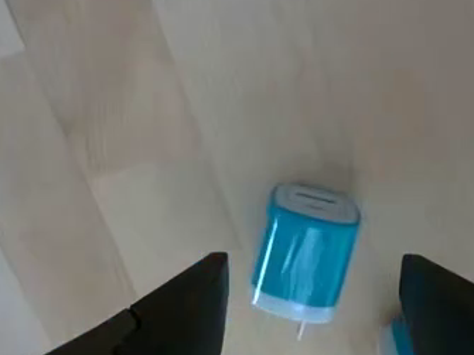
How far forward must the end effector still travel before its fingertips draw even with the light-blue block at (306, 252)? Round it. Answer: 3 centimetres
